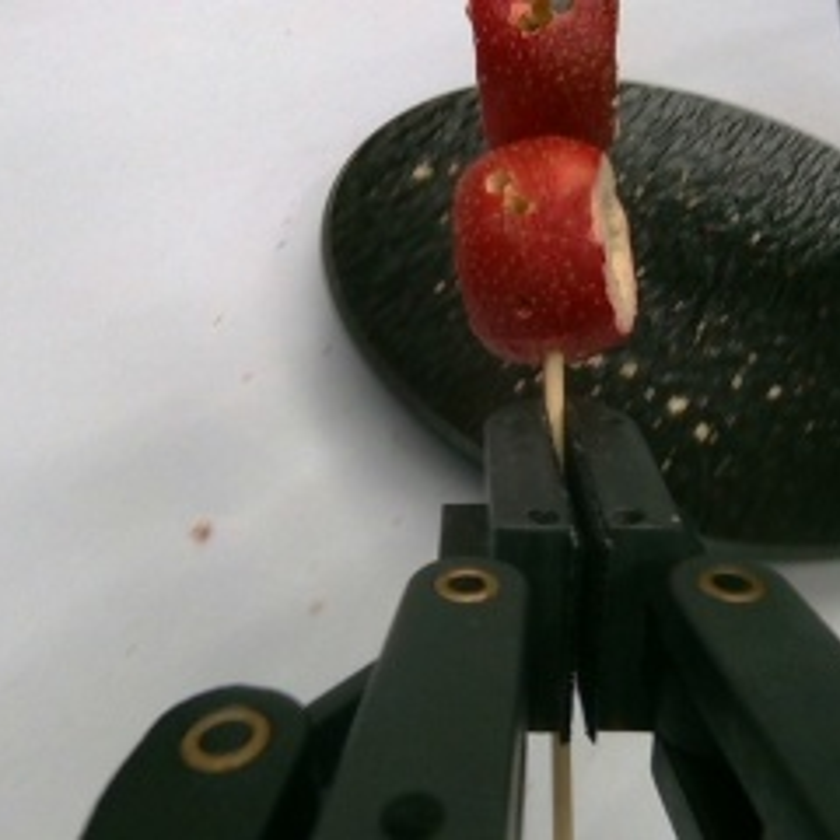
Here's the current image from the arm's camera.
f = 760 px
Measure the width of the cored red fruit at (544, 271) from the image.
2.0 centimetres.
